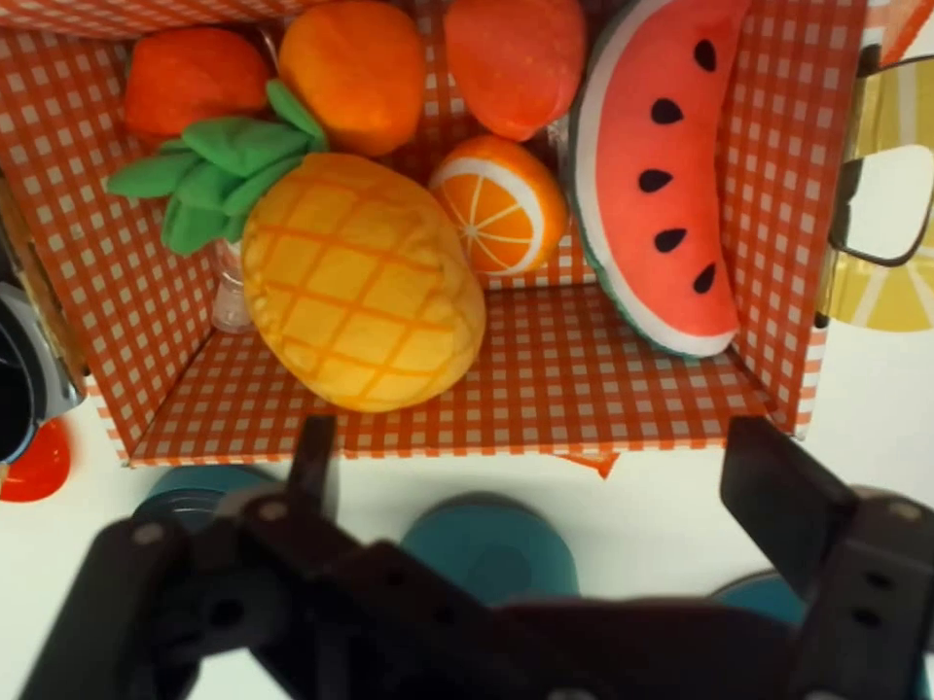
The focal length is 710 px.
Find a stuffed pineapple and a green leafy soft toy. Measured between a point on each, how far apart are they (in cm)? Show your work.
Stuffed pineapple: at (365, 295), depth ≈ 23.8 cm
Green leafy soft toy: at (217, 166), depth ≈ 25.7 cm
Offset across the image ≈ 7.2 cm
Depth offset = 25.7 - 23.8 = 1.9 cm
Total distance = sqrt(offset across the image^2 + depth offset^2) = sqrt(7.2^2 + 1.9^2) = 7.4 cm
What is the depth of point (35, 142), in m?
0.248
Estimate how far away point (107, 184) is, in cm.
27.7
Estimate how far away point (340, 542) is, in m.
0.105
